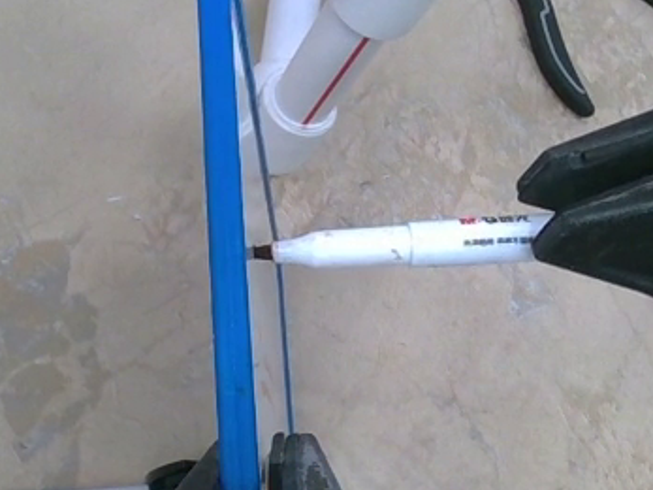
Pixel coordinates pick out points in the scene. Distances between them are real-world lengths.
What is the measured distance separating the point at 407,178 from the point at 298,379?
123 millimetres

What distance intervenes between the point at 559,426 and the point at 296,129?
0.636ft

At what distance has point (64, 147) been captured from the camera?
0.355 meters

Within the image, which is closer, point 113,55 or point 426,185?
point 113,55

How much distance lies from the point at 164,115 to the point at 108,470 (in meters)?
0.162

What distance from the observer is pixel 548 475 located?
38.1 cm

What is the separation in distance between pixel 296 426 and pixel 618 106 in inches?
11.12

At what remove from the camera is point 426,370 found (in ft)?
1.241

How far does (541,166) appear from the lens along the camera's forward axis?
0.564ft

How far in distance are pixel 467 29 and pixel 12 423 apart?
1.046ft

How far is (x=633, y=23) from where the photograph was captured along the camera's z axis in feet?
1.703

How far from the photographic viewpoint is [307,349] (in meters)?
0.360

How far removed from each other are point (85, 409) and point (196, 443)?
0.154 ft

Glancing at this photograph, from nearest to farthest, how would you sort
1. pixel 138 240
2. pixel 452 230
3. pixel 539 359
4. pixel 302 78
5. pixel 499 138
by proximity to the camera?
pixel 452 230
pixel 302 78
pixel 138 240
pixel 539 359
pixel 499 138

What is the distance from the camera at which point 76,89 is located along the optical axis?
367mm

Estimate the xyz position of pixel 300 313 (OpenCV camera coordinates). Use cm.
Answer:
(-1.2, 3.2, 36.6)

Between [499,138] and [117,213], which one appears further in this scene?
[499,138]

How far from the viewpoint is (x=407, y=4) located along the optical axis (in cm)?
25.9

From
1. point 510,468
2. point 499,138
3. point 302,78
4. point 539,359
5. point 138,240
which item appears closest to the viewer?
point 302,78

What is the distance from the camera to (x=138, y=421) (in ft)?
1.058

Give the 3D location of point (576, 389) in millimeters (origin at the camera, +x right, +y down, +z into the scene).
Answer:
(126, 73, 405)

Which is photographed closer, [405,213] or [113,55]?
[113,55]

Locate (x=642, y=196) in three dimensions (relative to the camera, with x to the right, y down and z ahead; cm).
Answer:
(6.0, -0.9, 15.6)
